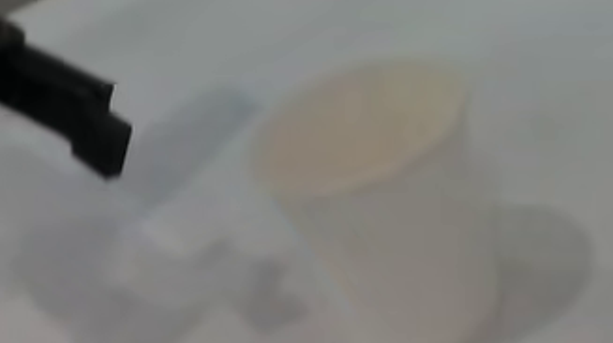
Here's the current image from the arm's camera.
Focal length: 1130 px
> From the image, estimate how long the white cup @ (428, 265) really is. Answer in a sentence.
Tip to tip, the white cup @ (428, 265) measures about 9.5 cm.
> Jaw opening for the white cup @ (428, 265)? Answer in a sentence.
The breadth of the white cup @ (428, 265) is about 5.7 cm.
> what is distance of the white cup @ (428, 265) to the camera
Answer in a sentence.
The estimated depth of the white cup @ (428, 265) from the camera is 35.5 cm.
